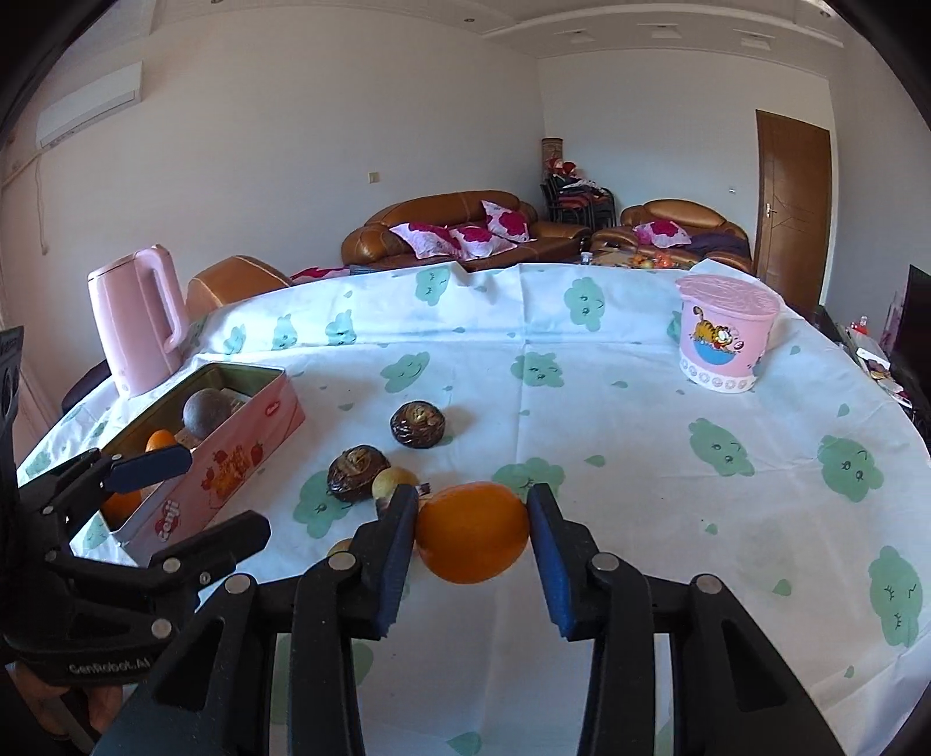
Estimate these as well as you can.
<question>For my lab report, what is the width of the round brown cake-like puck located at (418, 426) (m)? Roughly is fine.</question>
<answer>I'd put it at 0.04 m.</answer>
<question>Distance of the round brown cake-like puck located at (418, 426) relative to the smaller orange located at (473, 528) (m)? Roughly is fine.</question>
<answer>Roughly 0.14 m in a straight line.</answer>
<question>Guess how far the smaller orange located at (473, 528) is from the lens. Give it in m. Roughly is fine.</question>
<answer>Close to 0.10 m.</answer>
